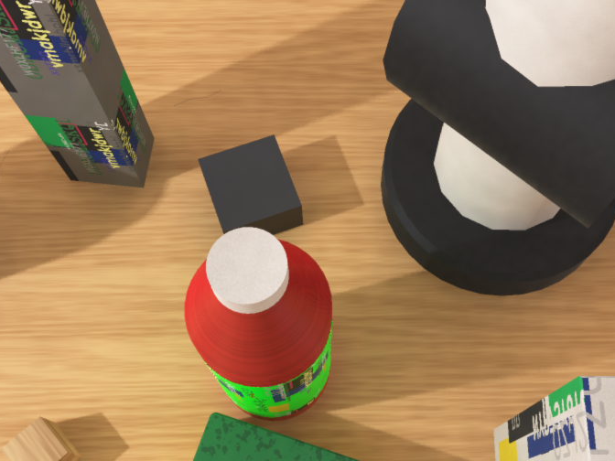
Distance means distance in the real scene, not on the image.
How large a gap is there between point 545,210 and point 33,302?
305mm

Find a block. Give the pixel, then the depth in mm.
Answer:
(253, 187), 470 mm

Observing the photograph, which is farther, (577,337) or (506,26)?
(577,337)

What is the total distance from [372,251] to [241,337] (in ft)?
0.609

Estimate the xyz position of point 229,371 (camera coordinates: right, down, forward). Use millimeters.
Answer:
(-33, 59, 331)

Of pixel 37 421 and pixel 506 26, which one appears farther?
pixel 37 421

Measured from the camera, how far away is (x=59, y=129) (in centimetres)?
44.0

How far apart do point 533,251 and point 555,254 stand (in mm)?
13

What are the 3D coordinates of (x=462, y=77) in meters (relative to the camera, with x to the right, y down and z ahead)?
(0.066, -0.065, 0.333)

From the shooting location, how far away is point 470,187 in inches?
16.67

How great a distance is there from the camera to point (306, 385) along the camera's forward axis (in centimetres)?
38.2

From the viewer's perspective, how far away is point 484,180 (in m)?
0.407

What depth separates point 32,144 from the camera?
0.518 metres

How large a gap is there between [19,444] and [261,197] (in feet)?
0.615

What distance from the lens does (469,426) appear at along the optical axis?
44.7cm

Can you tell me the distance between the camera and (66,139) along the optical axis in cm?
45.1

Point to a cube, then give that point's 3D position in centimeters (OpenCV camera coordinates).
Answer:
(40, 444), at (-14.1, 11.3, 42.4)

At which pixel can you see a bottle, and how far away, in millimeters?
(262, 323), 310 millimeters

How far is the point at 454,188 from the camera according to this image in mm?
443
